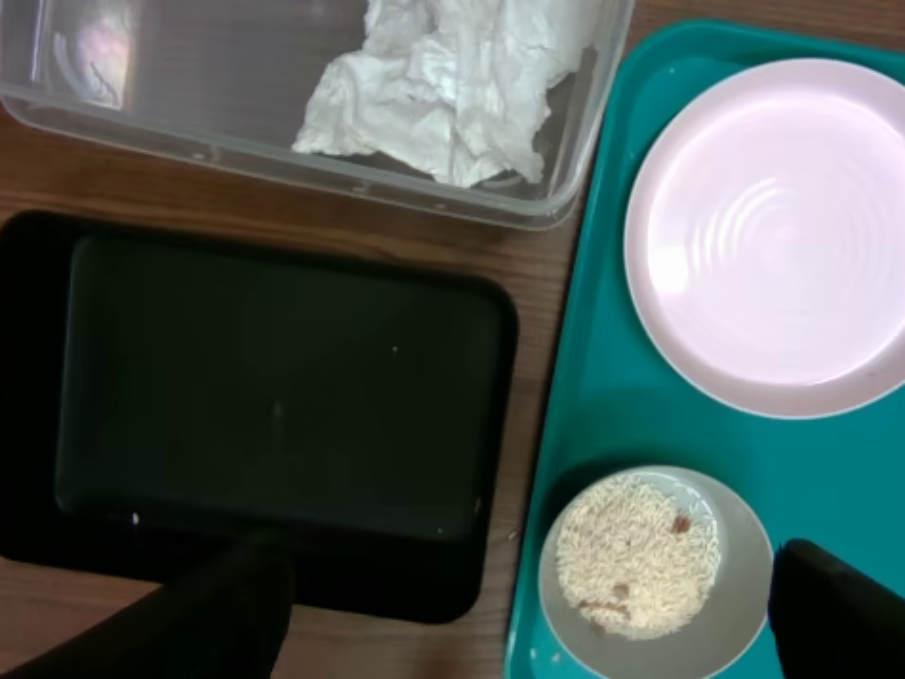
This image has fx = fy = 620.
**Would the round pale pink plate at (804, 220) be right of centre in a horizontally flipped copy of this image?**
No.

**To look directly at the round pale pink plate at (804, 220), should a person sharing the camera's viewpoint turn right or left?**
Right.

